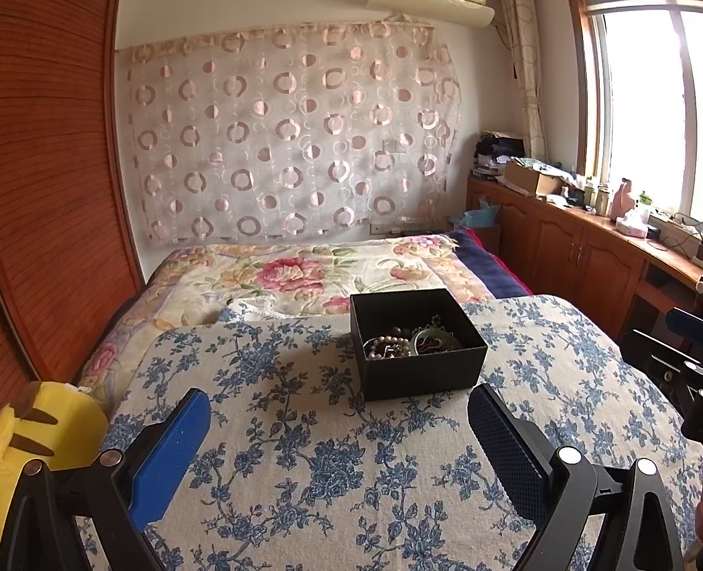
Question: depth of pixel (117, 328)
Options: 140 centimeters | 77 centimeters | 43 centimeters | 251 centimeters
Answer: 77 centimeters

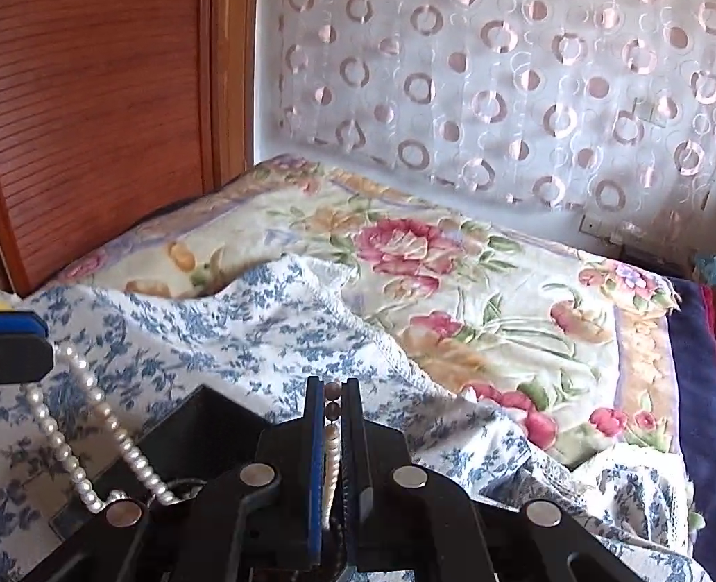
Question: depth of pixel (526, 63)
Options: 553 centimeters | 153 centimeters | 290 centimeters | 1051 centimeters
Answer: 153 centimeters

